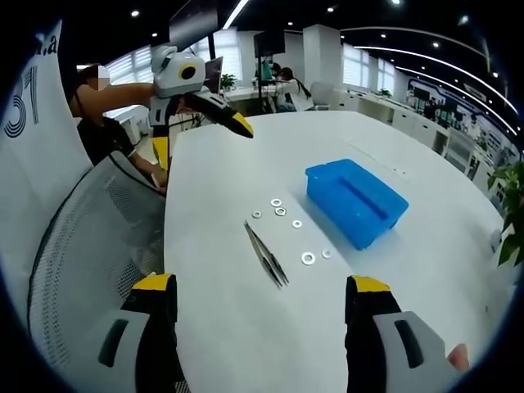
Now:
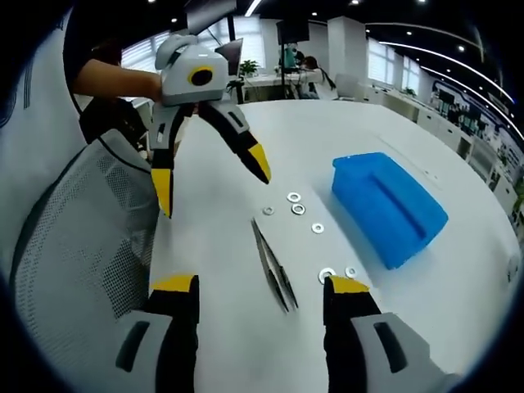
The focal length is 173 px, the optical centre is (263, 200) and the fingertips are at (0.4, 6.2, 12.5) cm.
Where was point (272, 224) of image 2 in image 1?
[260, 224]
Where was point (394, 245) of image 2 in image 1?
[361, 231]
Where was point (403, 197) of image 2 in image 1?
[368, 194]
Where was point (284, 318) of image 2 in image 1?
[279, 292]
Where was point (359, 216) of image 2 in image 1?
[330, 212]
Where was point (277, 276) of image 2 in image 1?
[269, 261]
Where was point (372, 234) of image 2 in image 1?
[341, 224]
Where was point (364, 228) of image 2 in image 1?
[335, 221]
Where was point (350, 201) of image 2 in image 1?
[322, 201]
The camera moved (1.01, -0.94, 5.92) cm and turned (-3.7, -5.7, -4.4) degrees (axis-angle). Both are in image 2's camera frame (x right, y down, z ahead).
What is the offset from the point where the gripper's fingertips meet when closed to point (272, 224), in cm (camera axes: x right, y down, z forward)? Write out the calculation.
Same point in image 1: (260, 224)
Lens distortion: small
With the camera's turn undone = (260, 224) rotated by (3.7, 5.7, 4.4) degrees = (276, 213)
Disparity in y = 213 - 224 = -11 px
Pixels from centre = 213 - 200 = 13 px
Depth = (focal length * move down - pixels from centre * move ahead) / disparity = (173 * (-0.94) - 13 * 5.92) / (-11) = (-162.62 - 76.96) / (-11) = -239.58 / (-11) = 21.8 cm
Right of the camera = (x - centre x) * depth / focal length = (272 - 263) * 21.8 / 173 = 1.1 cm
Down from the camera = (y - centre y) * depth / focal length = (224 - 200) * 21.8 / 173 = 3.0 cm
Offset = (right, down, depth) - fingertips = (1.1, 3.0, 21.8) - (0.4, 6.2, 12.5) = (0.7, -3.2, 9.3) cm
Between the fingers? no
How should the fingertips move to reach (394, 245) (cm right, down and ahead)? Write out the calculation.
Same point in image 1: (361, 231)
Lens distortion: too large to triangulate
Depth by eye: about 14.2 cm
Right of the camera: about 13.9 cm
Down from the camera: about 4.8 cm
Offset = (right, down, depth) - fingertips = (13.9, 4.8, 14.2) - (0.4, 6.2, 12.5) = (13.5, -1.4, 1.7) cm
Between the fingers? no
